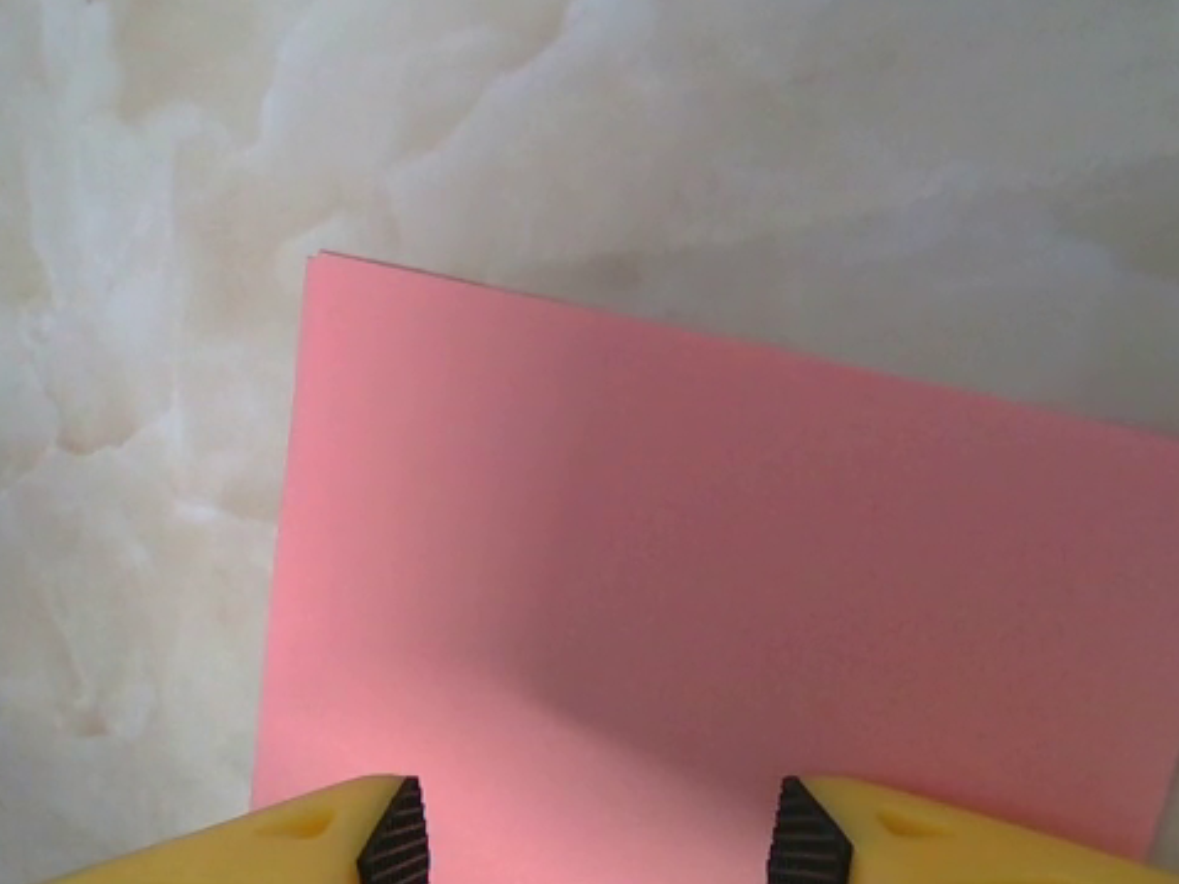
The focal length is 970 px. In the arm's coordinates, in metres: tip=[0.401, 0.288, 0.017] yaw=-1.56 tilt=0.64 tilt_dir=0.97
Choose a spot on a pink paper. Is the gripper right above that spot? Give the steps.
Pink paper: pixel (616, 574)
Spot straight below the gripper: (648, 790)
Gap right in the picture ≈ -0.003 m
Gap up in the picture ≈ 0.022 m
Picture right, in the arm's axes = (cos(yaw), sin(yaw)) = (cos(-1.56), sin(-1.56)) = (0.011, -1.000)
Picture up, in the arm's axes = (-sin(yaw), cos(yaw)) = (1.000, 0.011)
Move = gap right × picture right + gap up × picture up = -0.003 × (0.011, -1.000) + 0.022 × (1.000, 0.011) = (0.022, 0.003) m
New position = tip + move = (0.401, 0.288) + (0.022, 0.003) = (0.423, 0.291) m
Length of the move = √(0.022² + 0.003²) = 0.022 m
Lined up (within 0.02 m)? 0.022 ≥ 0.02, so no
